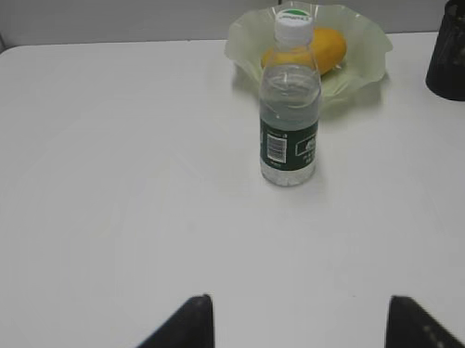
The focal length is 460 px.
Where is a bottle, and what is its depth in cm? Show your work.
Location: (291, 83)
Endpoints: (260, 97), (319, 97)
Span in the image = 319 − 260 = 59 px
Physical span ≈ 5.2 cm
Depth = focal length × physical span / span in the image = 460 × 5.2 / 59 = 40.5 cm
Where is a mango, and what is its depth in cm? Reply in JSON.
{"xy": [329, 44], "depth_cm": 58.5}
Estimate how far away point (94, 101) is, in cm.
56.2
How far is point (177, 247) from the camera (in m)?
0.413
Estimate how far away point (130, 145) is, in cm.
50.7
